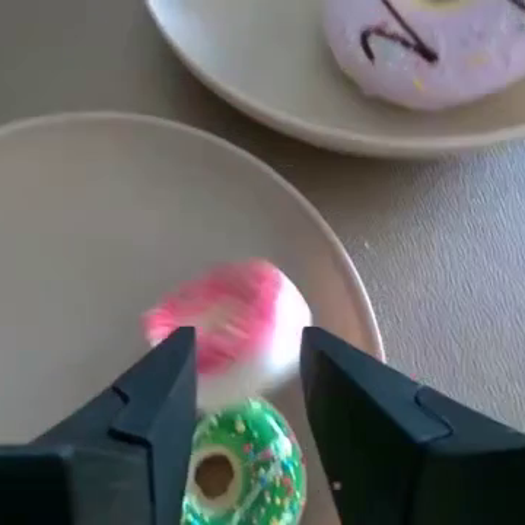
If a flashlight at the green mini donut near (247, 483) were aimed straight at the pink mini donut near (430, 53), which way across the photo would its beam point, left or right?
right

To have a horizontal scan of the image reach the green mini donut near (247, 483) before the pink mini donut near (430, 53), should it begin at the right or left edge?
left

